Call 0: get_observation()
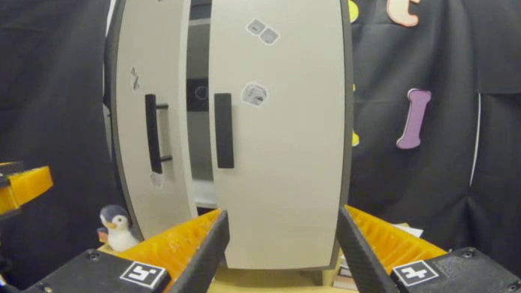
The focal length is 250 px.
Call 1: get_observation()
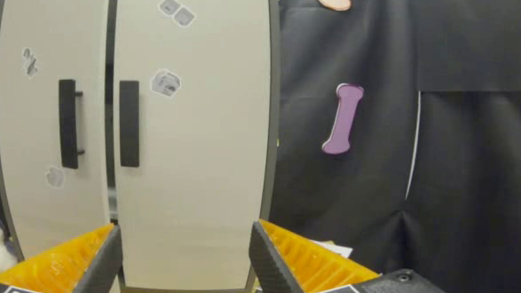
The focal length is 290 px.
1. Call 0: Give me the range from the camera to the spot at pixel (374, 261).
8.6cm
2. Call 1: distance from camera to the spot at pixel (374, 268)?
126.6cm
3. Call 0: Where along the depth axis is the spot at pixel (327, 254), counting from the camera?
49.3cm
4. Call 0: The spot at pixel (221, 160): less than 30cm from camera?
No
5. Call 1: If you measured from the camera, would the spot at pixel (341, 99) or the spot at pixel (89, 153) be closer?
The spot at pixel (89, 153)
